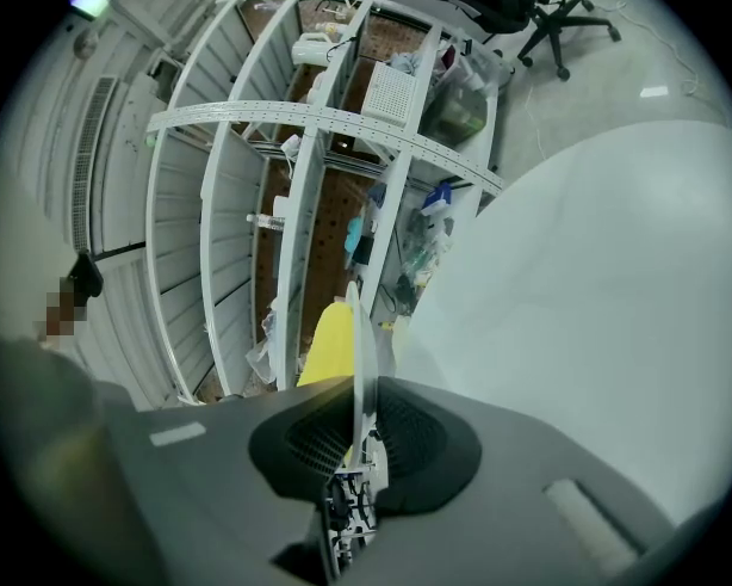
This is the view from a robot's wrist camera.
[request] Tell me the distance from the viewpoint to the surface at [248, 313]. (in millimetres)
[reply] Depth: 1355 mm.
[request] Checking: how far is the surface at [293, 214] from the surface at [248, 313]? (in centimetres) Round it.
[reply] Somewhere around 107 cm.
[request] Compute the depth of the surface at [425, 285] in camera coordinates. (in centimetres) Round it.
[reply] The surface at [425, 285] sits about 103 cm away.
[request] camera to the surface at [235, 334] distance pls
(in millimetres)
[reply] About 1138 mm from the camera.
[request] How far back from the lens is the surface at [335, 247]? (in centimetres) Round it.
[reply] Roughly 137 cm.
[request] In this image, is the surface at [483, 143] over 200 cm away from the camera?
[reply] no
